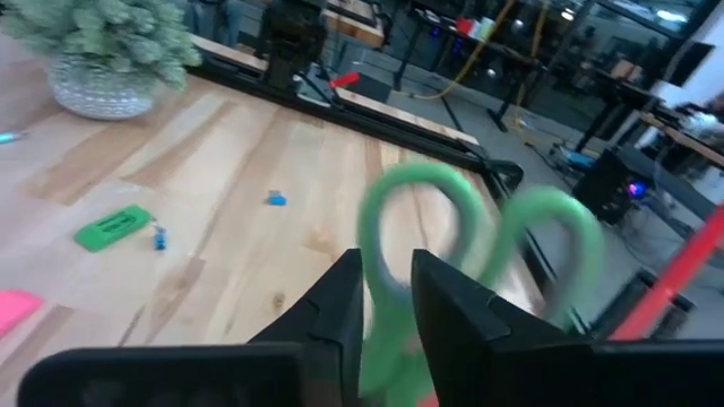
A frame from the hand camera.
From where the picture was taken, pixel (680, 210) is about 2.90 m away.
Of pixel (603, 183) and pixel (403, 45), the one nearer the lens is pixel (603, 183).
Of pixel (589, 66) and pixel (627, 213), the camera is closer to pixel (627, 213).
Out of pixel (441, 107) and pixel (149, 286), the one further from the camera is pixel (441, 107).
